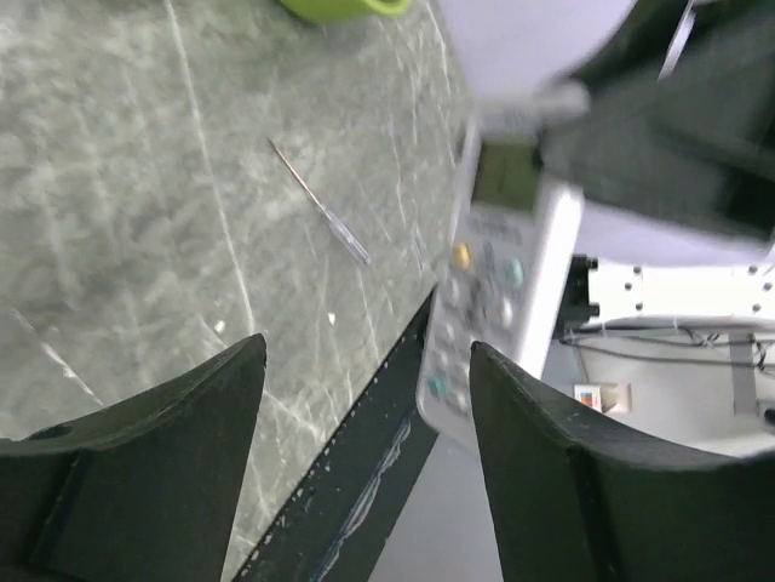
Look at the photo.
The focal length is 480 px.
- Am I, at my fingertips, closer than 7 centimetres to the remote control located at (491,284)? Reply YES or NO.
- YES.
